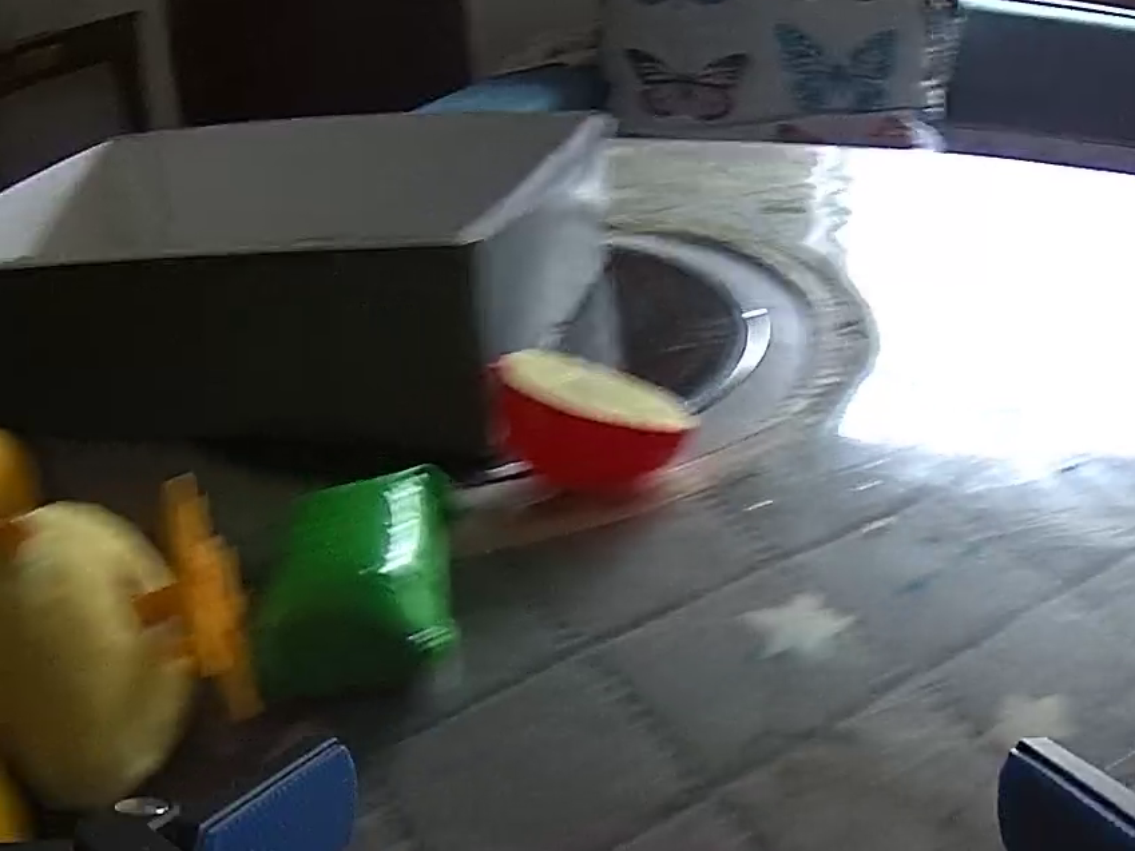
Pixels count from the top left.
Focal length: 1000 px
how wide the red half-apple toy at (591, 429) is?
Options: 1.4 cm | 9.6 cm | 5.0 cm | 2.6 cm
5.0 cm
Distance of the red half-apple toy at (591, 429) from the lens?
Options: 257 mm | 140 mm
257 mm
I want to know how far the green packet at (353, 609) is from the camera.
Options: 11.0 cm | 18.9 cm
18.9 cm
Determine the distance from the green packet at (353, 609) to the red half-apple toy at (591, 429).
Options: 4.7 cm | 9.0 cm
9.0 cm
